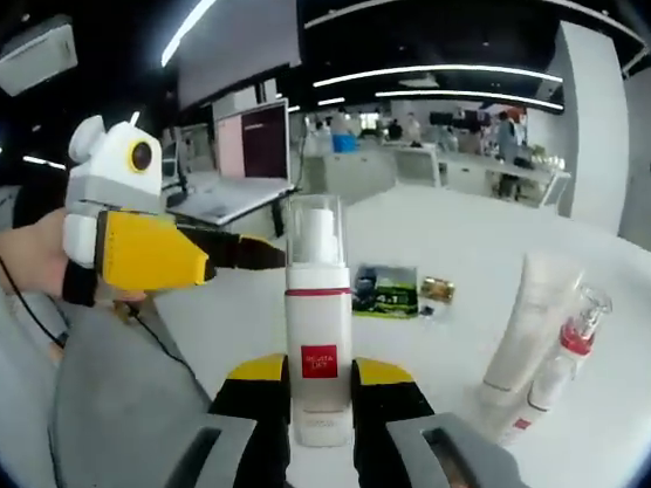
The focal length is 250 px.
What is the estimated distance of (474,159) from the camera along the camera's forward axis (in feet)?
7.696

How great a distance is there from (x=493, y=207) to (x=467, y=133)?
385.9 cm

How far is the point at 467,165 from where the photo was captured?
2.004 meters

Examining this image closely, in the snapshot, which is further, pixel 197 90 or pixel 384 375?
pixel 197 90

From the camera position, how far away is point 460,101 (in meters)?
3.774

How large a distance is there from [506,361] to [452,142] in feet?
15.377

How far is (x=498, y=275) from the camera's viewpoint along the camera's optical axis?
0.421 metres

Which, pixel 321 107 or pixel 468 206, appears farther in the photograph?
pixel 321 107

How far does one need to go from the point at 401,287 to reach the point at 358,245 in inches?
7.92

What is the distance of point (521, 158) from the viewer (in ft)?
7.091

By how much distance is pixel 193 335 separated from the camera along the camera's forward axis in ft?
1.148

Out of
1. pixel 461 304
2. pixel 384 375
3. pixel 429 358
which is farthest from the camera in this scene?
pixel 461 304

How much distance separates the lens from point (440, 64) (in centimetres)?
330.0

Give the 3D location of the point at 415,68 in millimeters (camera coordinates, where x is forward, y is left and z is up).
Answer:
(3632, -1709, 3353)

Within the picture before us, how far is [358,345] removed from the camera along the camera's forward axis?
0.318 metres

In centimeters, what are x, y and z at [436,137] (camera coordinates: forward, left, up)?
(420.4, -216.7, 209.5)

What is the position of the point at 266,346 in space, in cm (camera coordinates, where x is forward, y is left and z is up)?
(32.8, 8.5, -14.8)

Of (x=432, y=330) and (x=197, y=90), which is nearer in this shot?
(x=432, y=330)

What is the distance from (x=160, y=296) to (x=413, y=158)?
6.479ft

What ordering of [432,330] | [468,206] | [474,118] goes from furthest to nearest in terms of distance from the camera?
[474,118]
[468,206]
[432,330]

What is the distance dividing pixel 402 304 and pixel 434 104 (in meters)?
5.235

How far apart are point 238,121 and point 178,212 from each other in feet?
1.108

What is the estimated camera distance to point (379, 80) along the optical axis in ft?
14.091
